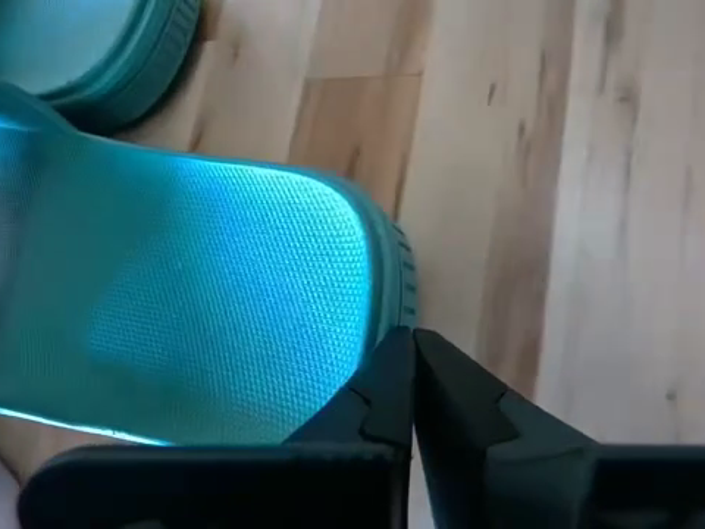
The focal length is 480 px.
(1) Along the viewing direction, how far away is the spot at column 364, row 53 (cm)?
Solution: It's 16.2 cm away.
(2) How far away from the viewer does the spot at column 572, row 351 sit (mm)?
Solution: Somewhere near 118 mm.
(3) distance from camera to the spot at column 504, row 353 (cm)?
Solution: Maybe 12.4 cm.
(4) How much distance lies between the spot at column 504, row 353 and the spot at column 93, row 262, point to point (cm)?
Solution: Just about 12.8 cm.
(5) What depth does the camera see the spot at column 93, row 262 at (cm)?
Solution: Approximately 15.3 cm.
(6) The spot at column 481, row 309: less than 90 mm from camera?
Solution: No.
